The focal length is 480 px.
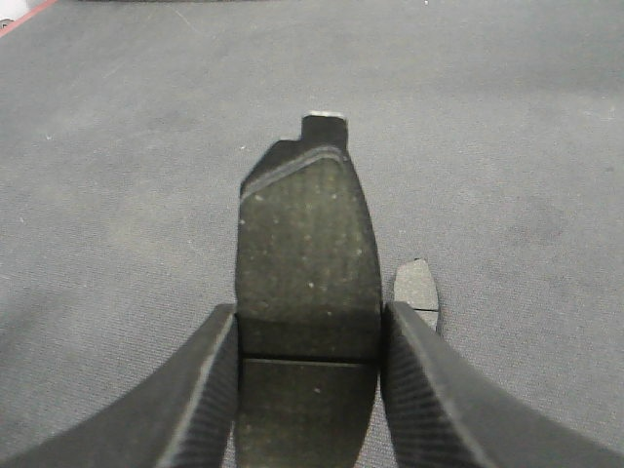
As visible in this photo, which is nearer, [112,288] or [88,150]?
[112,288]

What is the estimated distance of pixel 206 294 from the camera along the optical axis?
417 millimetres

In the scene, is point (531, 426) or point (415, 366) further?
point (415, 366)

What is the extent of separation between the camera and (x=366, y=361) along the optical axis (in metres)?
0.11

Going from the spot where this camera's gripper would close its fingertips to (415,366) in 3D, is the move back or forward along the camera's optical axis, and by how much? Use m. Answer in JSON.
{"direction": "back", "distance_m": 0.030}

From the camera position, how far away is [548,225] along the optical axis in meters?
0.41

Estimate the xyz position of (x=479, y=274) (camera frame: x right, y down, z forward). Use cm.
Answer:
(13.5, 4.5, 38.9)

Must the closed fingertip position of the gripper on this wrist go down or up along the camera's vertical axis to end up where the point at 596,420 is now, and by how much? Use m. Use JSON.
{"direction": "down", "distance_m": 0.096}

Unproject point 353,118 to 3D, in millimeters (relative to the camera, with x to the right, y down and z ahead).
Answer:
(50, -119, 574)

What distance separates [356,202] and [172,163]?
48.7 centimetres

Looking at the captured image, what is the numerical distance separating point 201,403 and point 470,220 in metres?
0.39

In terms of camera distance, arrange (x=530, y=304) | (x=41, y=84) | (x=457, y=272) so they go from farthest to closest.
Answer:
(x=41, y=84) > (x=457, y=272) > (x=530, y=304)

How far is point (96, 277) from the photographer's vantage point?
45.0 centimetres

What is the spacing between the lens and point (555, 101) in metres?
0.54

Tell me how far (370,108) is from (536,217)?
0.24m

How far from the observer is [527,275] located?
0.38 metres

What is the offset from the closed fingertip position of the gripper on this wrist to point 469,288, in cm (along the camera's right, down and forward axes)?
(12.4, 2.5, 26.1)

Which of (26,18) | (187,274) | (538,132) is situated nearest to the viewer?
(187,274)

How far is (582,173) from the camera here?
453mm

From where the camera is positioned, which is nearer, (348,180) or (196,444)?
(196,444)

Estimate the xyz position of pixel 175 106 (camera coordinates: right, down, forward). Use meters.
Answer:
(-0.183, -0.150, 0.652)

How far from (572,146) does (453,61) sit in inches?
8.37

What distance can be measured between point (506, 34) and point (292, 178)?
661mm

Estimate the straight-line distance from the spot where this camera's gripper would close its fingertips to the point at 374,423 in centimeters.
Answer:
22.8

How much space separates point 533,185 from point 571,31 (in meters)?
0.32

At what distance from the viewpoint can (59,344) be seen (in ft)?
1.33

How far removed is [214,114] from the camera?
2.044 feet
